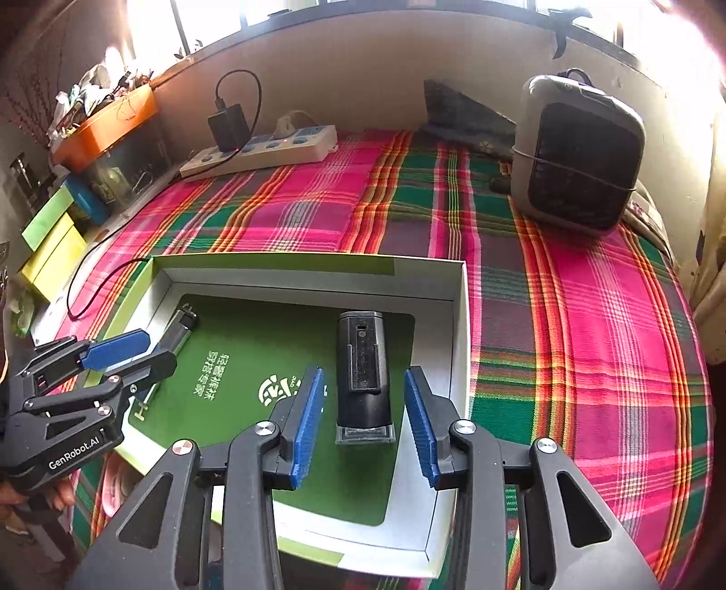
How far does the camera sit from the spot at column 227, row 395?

6 inches.

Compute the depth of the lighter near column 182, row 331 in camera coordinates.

7 inches.

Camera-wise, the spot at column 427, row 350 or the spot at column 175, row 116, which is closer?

The spot at column 427, row 350.

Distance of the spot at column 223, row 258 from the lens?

7 inches.

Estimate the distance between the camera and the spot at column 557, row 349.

5 inches.

